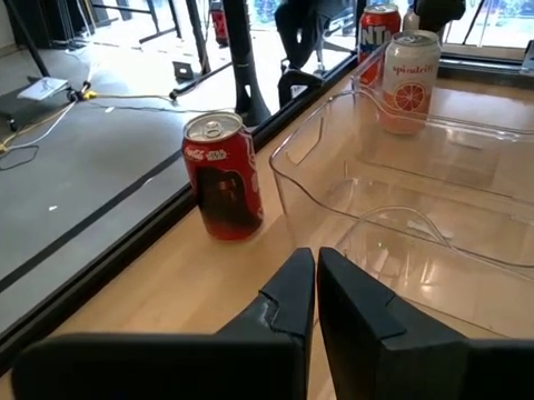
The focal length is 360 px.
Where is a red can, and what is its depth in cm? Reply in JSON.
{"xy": [225, 175], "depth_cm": 32.2}
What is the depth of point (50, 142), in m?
2.56
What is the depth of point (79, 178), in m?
2.17
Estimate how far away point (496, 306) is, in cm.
29.3
